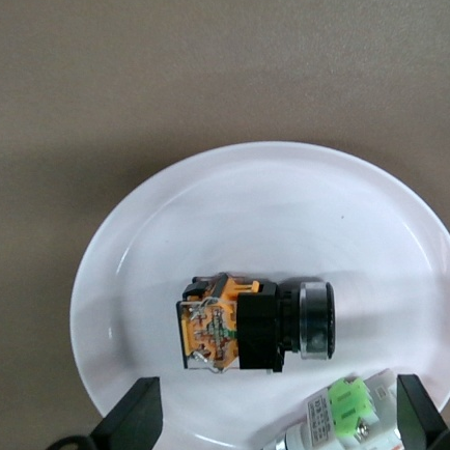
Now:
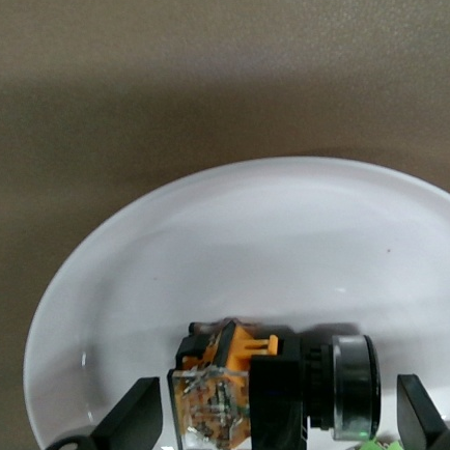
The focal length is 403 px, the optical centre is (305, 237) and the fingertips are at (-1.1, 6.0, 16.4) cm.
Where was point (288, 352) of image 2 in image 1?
[266, 291]
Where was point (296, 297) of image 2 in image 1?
[273, 254]
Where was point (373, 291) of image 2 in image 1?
[333, 250]
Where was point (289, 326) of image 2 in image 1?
[269, 278]
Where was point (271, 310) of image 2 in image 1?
[255, 266]
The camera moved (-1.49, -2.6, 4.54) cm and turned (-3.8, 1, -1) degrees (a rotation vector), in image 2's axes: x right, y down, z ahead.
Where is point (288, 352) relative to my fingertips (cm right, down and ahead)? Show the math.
Same point in image 1: (266, 291)
Lens distortion: small
Without the rotation = (266, 291) rotated by (3.8, -1, 1) degrees = (258, 263)
Disparity in y = 263 - 352 = -89 px
Pixels from centre = 263 - 237 = 26 px
Depth = (focal length * move down - pixels from centre * move ahead) / disparity = (403 * (-2.6) - 26 * 4.54) / (-89) = (-1047.8 - 118.04) / (-89) = -1165.84 / (-89) = 13.1 cm
Right of the camera = (x - centre x) * depth / focal length = (288 - 305) * 13.1 / 403 = -0.6 cm
Down from the camera = (y - centre y) * depth / focal length = (352 - 237) * 13.1 / 403 = 3.7 cm
From the fingertips = (right, down, depth) - fingertips = (-0.6, 3.7, 13.1) - (-1.1, 6.0, 16.4) = (0.5, -2.3, -3.3) cm
Between the fingers? no
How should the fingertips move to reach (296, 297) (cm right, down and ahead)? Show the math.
Same point in image 1: (273, 254)
Lens distortion: small
Without the rotation = (273, 254) rotated by (3.8, -1, 1) degrees = (266, 227)
Disparity in y = 227 - 297 = -70 px
Pixels from centre = 227 - 237 = -10 px
Depth = (focal length * move down - pixels from centre * move ahead) / disparity = (403 * (-2.6) - (-10) * 4.54) / (-70) = (-1047.8 - (-45.4)) / (-70) = -1002.4 / (-70) = 14.3 cm
Right of the camera = (x - centre x) * depth / focal length = (296 - 305) * 14.3 / 403 = -0.3 cm
Down from the camera = (y - centre y) * depth / focal length = (297 - 237) * 14.3 / 403 = 2.1 cm
From the fingertips = (right, down, depth) - fingertips = (-0.3, 2.1, 14.3) - (-1.1, 6.0, 16.4) = (0.8, -3.9, -2.1) cm
Between the fingers? no
